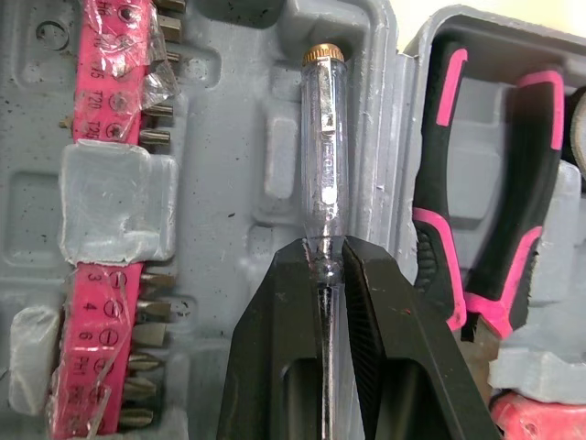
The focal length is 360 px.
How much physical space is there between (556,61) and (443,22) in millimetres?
50

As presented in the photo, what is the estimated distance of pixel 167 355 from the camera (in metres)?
0.103

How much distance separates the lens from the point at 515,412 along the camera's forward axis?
0.126 meters

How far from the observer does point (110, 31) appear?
9.0 cm

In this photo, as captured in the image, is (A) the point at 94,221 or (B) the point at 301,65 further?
(B) the point at 301,65

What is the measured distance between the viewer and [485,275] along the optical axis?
12.3 cm

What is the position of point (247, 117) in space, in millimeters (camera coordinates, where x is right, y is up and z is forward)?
(-14, 31, 108)

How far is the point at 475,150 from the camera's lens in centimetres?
12.5

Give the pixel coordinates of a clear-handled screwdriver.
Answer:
(325, 156)

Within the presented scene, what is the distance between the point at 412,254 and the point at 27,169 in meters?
0.113

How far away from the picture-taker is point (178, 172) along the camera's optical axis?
101 mm

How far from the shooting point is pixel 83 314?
90mm

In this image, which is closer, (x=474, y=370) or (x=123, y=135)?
(x=123, y=135)

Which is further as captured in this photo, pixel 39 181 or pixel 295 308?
pixel 39 181

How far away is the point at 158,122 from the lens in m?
0.102

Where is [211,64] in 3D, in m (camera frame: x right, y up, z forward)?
(-0.025, 0.046, 0.106)

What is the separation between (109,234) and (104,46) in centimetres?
4.8

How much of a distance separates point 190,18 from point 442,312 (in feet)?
0.385
